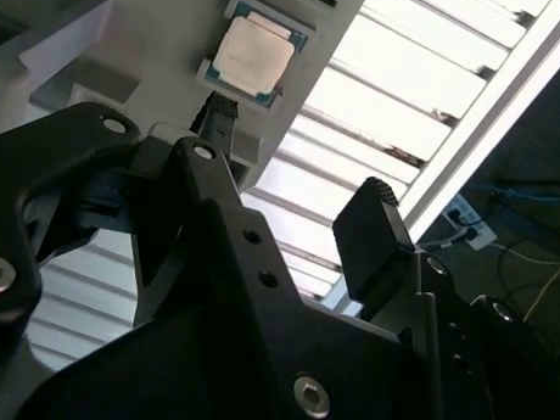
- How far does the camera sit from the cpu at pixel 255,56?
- Approximately 30.1 centimetres
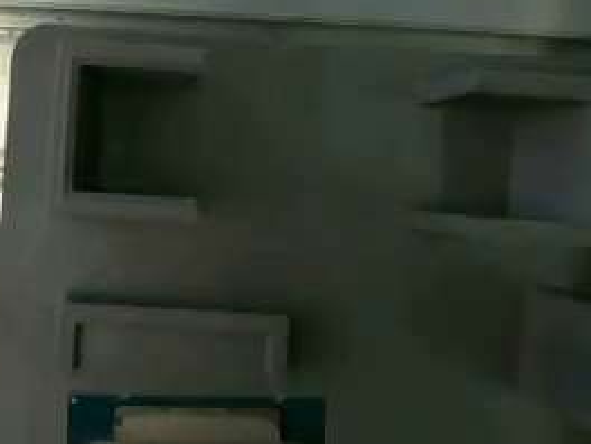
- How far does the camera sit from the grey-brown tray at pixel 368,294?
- Approximately 24.4 centimetres
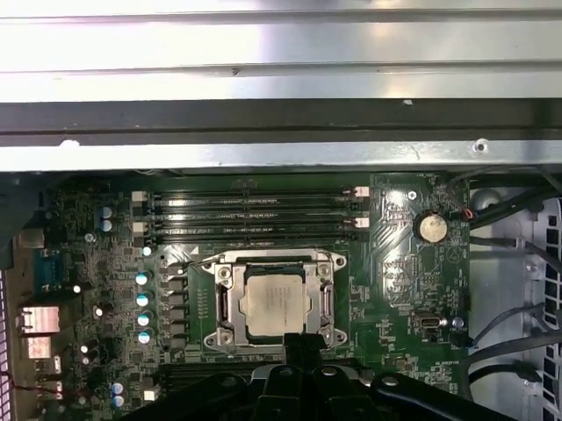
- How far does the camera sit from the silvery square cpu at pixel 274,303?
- Approximately 24.5 centimetres
